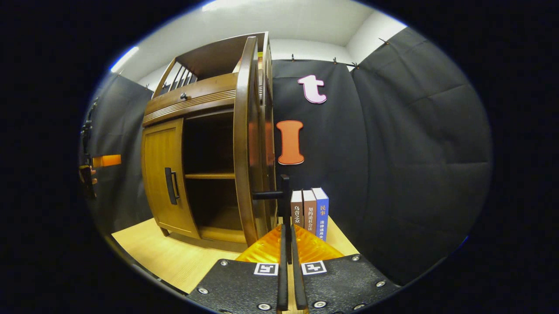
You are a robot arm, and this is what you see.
**Question:** Let me know the depth of the surface at (187, 233). Use inches.
**Answer:** 16.9 in.

**Question:** Tell me how far into the scene the surface at (190, 174) sits, measured from the camera. Use inches.
**Answer:** 17.2 in.

**Question:** In this picture, how far from the camera is the surface at (193, 80), in inches?
**Answer:** 31.3 in.

**Question:** Find the distance between the surface at (341, 164) and the camera. Use inches.
**Answer:** 36.2 in.

**Question:** Find the depth of the surface at (317, 173). Use inches.
**Answer:** 37.2 in.

**Question:** depth from camera for the surface at (359, 110)
Use inches.
**Answer:** 35.1 in.

